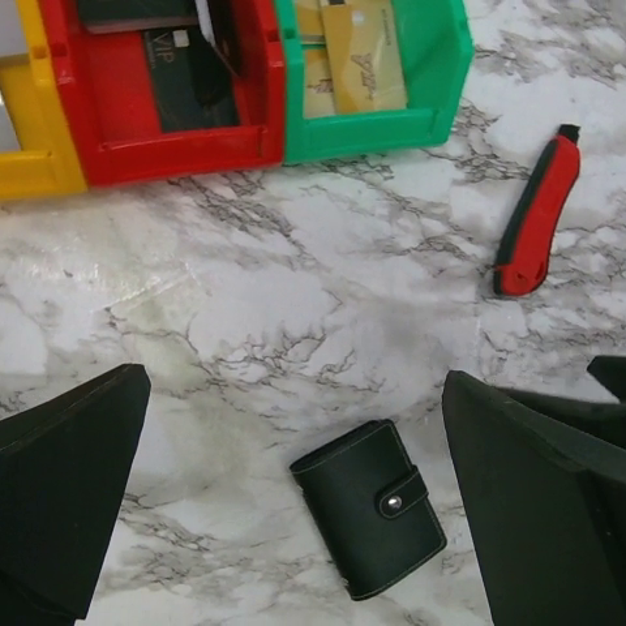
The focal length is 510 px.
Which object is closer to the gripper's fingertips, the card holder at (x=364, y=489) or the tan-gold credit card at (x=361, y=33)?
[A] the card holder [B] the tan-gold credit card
[A] the card holder
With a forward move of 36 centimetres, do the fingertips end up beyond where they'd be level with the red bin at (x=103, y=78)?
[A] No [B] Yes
[B] Yes
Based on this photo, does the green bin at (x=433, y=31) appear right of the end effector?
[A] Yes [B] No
[A] Yes
